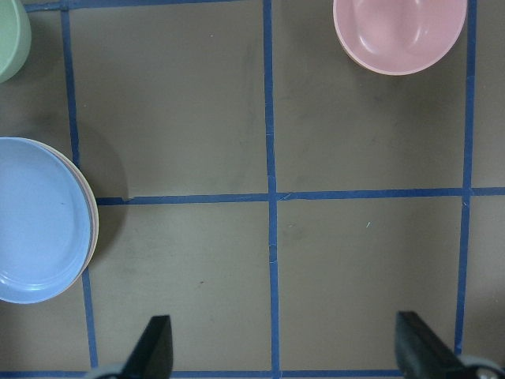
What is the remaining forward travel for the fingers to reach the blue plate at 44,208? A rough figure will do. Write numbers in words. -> thirty centimetres
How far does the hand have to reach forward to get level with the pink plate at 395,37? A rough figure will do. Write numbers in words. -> twenty-eight centimetres
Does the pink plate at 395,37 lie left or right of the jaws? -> right
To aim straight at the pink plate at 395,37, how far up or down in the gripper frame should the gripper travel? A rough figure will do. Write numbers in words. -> up twenty-one centimetres
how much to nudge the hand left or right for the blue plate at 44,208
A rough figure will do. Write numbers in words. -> left twenty-eight centimetres
